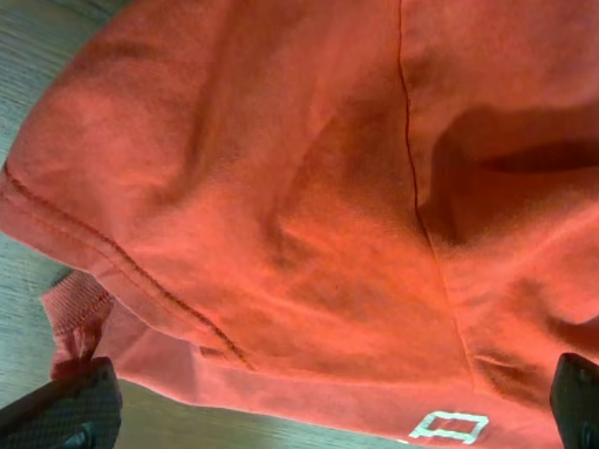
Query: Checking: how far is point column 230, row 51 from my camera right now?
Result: 13.4 centimeters.
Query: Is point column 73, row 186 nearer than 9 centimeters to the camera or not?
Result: No.
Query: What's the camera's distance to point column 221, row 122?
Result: 14.0 centimeters.
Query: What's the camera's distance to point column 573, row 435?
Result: 8.3 centimeters.
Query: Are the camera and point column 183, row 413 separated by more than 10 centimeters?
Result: Yes.
